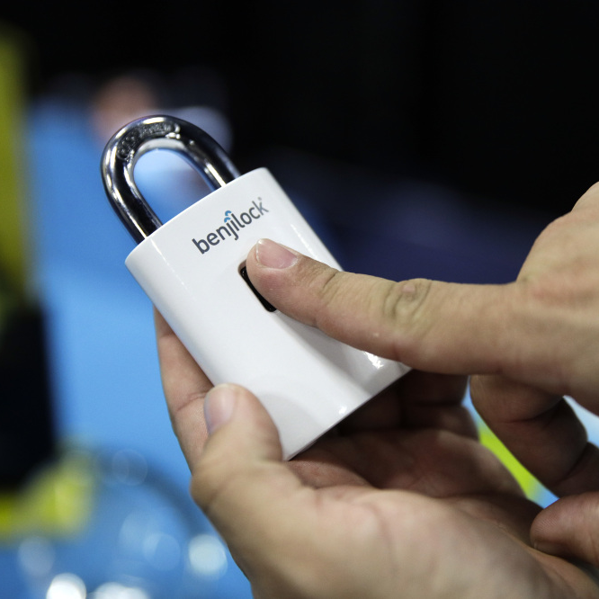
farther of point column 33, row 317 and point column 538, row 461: Point column 33, row 317.
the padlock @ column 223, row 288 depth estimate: 22.1 cm.
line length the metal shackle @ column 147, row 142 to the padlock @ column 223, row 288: 4.4 cm.
